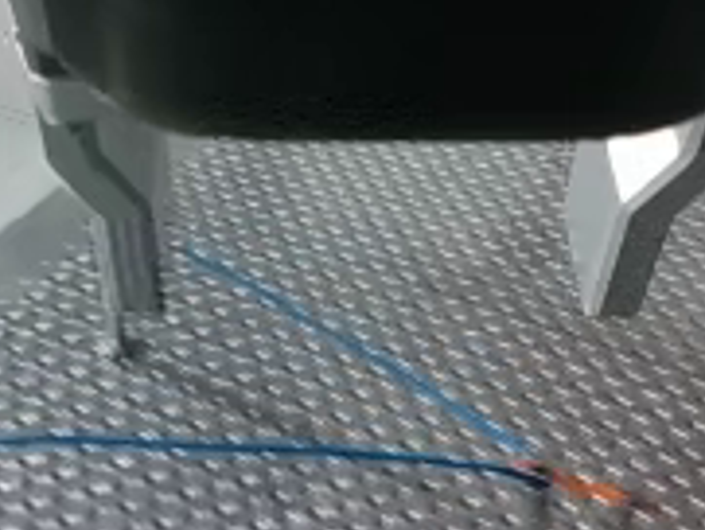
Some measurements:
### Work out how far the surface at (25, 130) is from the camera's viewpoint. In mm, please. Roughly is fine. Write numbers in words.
Two thousand eighty-nine millimetres

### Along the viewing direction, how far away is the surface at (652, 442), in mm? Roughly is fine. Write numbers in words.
Five hundred ninety-six millimetres

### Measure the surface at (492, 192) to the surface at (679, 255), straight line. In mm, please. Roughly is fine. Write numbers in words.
One hundred twenty-two millimetres

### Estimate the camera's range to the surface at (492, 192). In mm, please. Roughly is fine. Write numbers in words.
Seven hundred sixty-six millimetres

